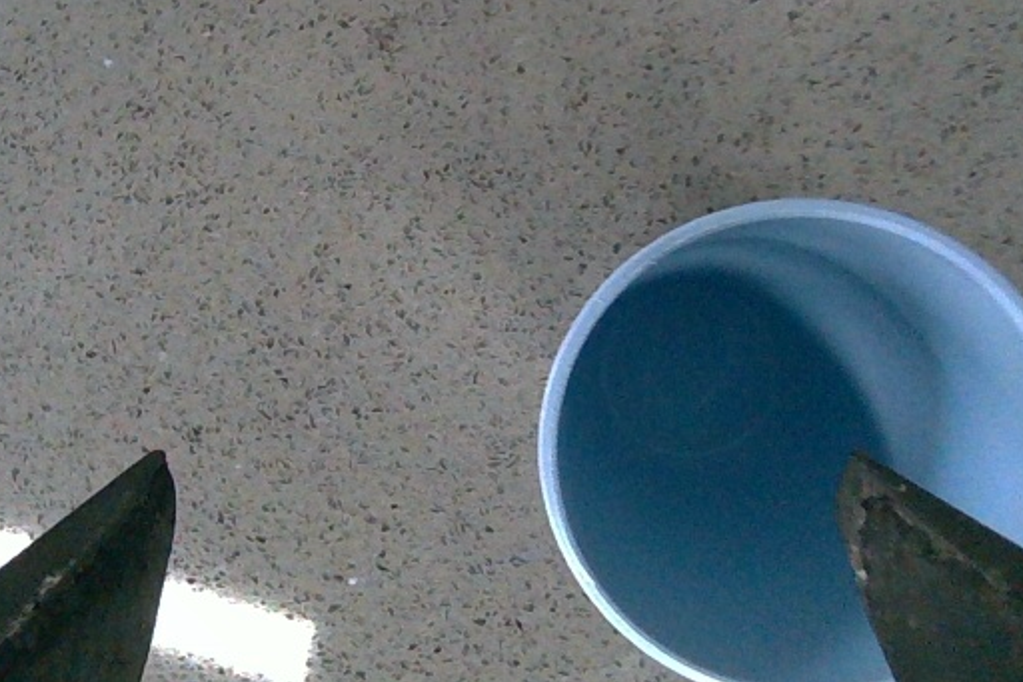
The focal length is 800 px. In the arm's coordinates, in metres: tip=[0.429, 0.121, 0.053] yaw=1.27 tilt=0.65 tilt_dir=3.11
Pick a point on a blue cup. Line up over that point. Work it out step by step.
Blue cup: pixel (778, 339)
Where the gripper would land: (535, 430)
Error right in the picture ≈ 0.065 m
Error up in the picture ≈ 0.026 m
Picture right, in the arm's axes = (cos(yaw), sin(yaw)) = (cos(1.27), sin(1.27)) = (0.296, 0.955)
Picture up, in the arm's axes = (-sin(yaw), cos(yaw)) = (-0.955, 0.296)
Move = error right * picture right + error up * picture up = 0.065 * (0.296, 0.955) + 0.026 * (-0.955, 0.296) = (-0.006, 0.070) m
New position = tip + move = (0.429, 0.121) + (-0.006, 0.070) = (0.423, 0.191) m
Length of the move = sqrt((-0.006)^2 + 0.070^2) = 0.070 m
Lined up before moving (within 0.02 m)? 0.070 >= 0.02, so no
